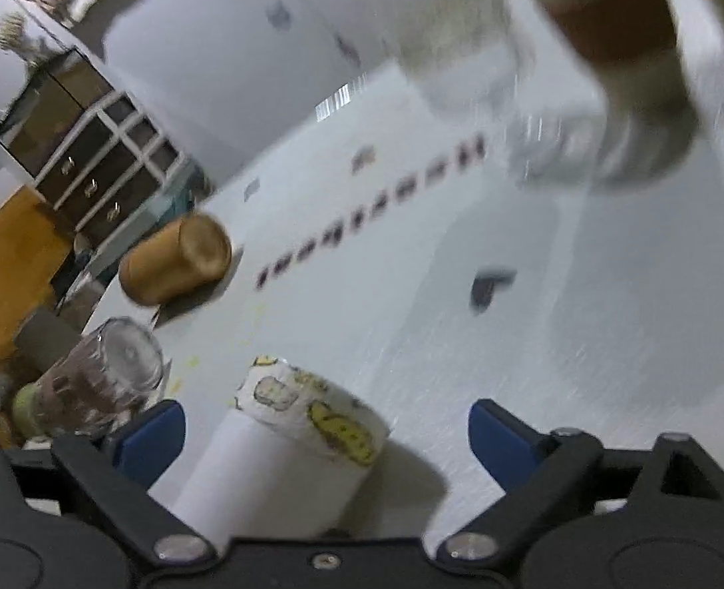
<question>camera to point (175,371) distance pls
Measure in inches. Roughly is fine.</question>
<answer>16 inches.</answer>
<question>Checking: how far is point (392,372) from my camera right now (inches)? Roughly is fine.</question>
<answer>9 inches.</answer>
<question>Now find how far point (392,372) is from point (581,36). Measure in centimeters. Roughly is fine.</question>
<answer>20 centimeters.</answer>
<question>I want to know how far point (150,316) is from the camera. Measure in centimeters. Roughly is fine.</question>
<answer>56 centimeters.</answer>
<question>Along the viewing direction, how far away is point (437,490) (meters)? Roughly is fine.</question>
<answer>0.18 meters.</answer>
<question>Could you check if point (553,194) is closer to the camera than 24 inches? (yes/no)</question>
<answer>Yes.</answer>
